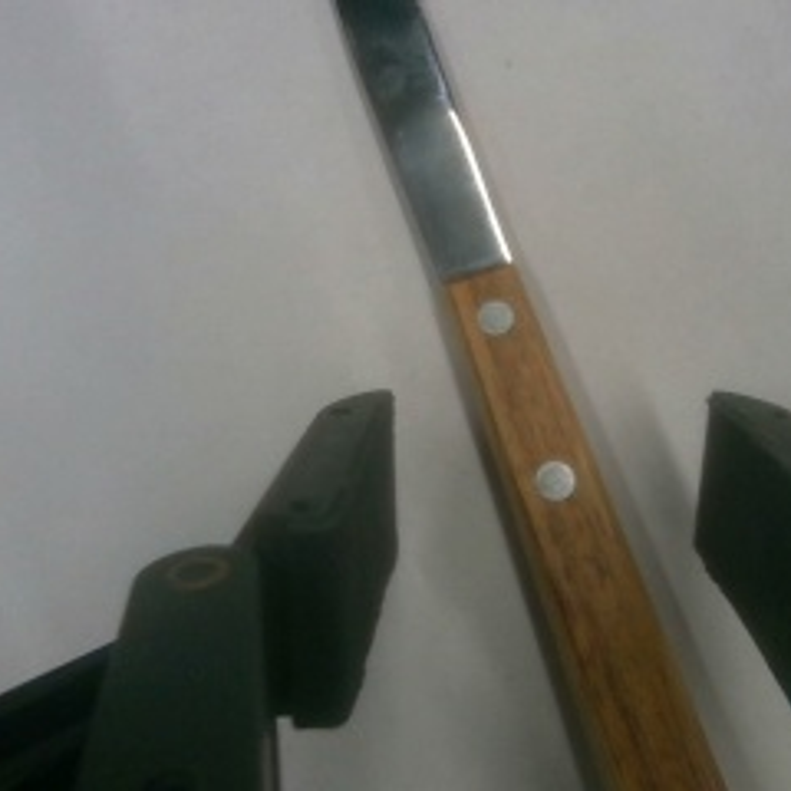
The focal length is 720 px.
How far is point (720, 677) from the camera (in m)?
0.114
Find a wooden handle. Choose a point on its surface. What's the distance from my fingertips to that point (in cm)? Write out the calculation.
Where the fingertips would meet: pixel (540, 437), depth ≈ 11.2 cm
Wooden handle: pixel (641, 733), depth ≈ 8.5 cm
Ahead = object depth − fingertip depth = 8.5 − 11.2 = -2.7 cm
Right of the fingertips ≈ 1.0 cm
Down from the fingertips ≈ 3.4 cm
Distance = √(ahead² + right² + down²) = √((-2.7)² + 1.0² + 3.4²) = 4.5 cm
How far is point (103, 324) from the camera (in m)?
0.126
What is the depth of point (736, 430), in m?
0.085
